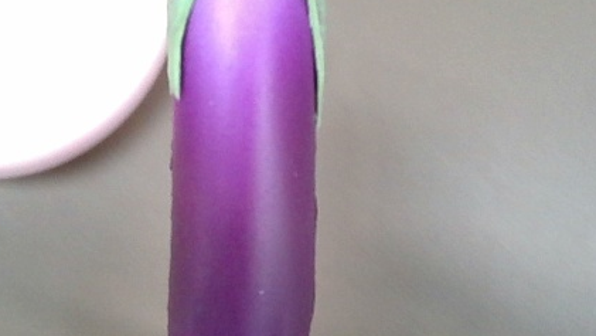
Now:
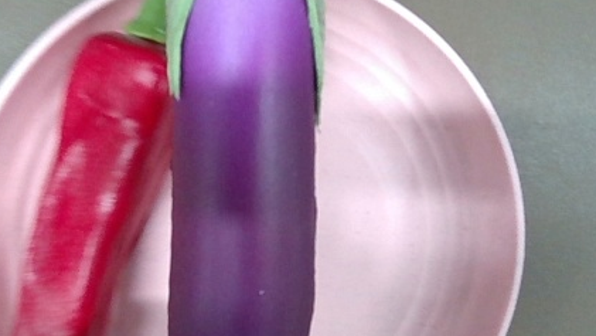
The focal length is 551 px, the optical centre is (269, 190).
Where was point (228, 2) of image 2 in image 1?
moved
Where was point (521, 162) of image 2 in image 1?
out of view
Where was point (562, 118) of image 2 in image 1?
out of view
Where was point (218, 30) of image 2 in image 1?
moved
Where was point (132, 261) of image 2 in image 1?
out of view
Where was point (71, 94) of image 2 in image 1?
out of view
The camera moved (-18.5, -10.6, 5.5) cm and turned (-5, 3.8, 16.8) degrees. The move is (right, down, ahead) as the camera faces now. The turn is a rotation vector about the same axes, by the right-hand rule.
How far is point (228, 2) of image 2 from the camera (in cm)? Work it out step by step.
Same point in image 1: it moved, so can't triangulate
Depth by eye: about 11.5 cm
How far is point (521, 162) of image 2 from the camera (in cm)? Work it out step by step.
Same point in image 1: out of view, so can't triangulate
Depth by eye: about 22.7 cm
